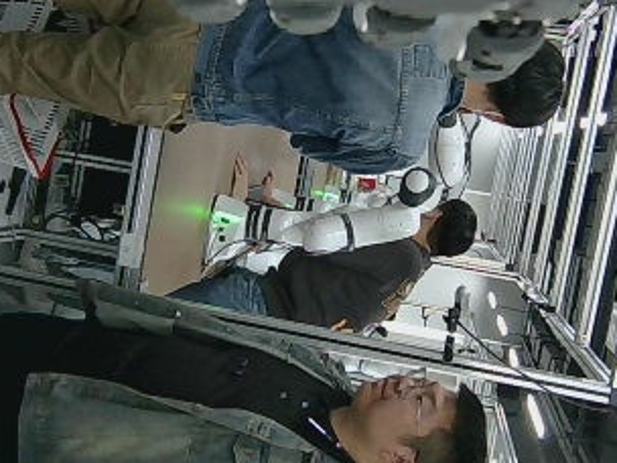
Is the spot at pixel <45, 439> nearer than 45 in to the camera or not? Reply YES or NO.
NO

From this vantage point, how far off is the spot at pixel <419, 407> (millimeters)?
1553 mm

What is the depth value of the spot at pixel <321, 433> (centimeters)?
156.7 cm

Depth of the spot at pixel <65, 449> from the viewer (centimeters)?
150.5 cm

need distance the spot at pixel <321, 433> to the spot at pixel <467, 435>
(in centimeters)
24.3 cm

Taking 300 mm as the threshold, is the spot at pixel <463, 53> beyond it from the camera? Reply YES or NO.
NO

